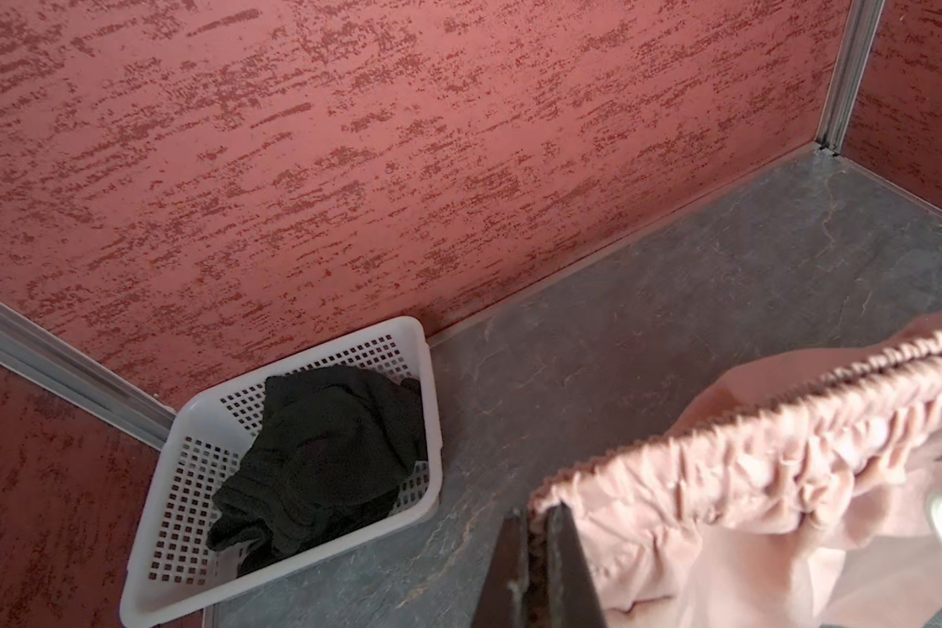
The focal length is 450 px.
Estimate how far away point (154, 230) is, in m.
0.49
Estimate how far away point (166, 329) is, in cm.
56.7
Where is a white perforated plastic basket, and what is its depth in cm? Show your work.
Location: (182, 577)
Edges: (139, 525), (436, 405)
Size in pixels = sqrt((436 - 139)^2 + (525 - 405)^2) = 320 px
Real size ≈ 35.9 cm
Depth = focal length * real size / size in pixels = 450 * 35.9 / 320 = 50.5 cm
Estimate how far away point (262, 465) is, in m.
0.54
